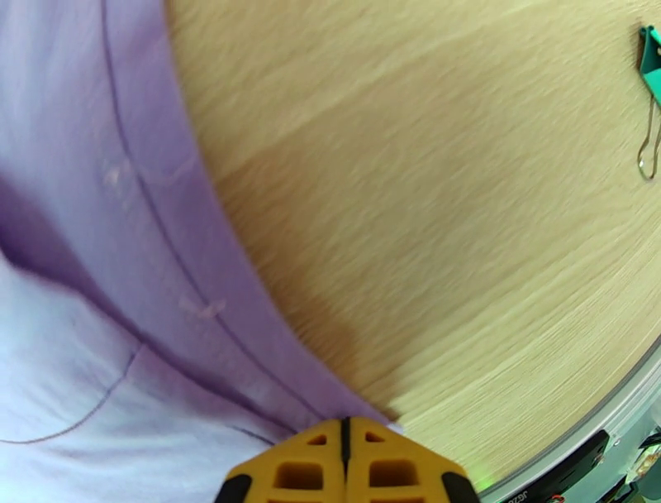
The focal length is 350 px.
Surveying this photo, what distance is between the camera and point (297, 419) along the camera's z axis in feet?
0.301

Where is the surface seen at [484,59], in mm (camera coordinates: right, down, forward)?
(32, -46, 64)

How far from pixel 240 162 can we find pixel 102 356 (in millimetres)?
63

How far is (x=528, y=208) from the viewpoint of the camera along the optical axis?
0.081 meters

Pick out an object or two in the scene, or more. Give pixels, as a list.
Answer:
- green binder clip (649, 83)

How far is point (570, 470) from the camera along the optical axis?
0.532ft

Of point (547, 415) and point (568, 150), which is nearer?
point (568, 150)

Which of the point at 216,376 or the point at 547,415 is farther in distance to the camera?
the point at 547,415

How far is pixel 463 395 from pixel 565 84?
0.101 meters

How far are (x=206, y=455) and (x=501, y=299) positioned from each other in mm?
103

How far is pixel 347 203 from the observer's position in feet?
0.233

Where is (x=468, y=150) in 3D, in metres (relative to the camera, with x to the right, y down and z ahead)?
(0.028, -0.025, 0.072)

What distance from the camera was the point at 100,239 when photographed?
62 millimetres

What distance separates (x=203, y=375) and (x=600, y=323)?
14.7 cm

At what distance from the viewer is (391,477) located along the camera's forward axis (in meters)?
0.070

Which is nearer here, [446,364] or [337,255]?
[337,255]

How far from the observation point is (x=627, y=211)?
0.304 ft

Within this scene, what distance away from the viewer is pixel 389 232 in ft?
0.248
